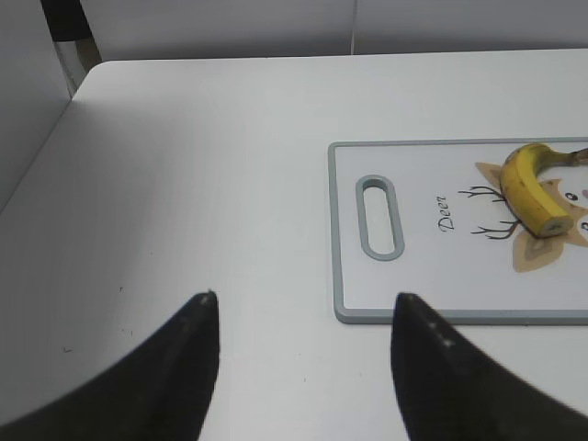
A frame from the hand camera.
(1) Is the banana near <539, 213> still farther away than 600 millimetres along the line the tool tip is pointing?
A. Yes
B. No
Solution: B.
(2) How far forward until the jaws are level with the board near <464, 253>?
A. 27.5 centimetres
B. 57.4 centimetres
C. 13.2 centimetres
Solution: A.
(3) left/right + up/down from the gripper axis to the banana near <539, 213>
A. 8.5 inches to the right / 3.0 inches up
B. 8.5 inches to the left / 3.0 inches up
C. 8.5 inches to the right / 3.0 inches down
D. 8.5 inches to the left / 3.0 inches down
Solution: C.
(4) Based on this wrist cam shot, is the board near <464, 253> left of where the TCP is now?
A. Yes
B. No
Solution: B.
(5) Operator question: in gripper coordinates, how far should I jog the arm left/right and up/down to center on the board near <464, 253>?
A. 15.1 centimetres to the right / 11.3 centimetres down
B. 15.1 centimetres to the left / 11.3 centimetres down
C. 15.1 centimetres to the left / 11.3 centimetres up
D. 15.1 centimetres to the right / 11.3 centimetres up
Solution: A.
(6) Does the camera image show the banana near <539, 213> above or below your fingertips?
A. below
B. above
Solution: B.
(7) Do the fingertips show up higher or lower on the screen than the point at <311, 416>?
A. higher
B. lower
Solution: A.
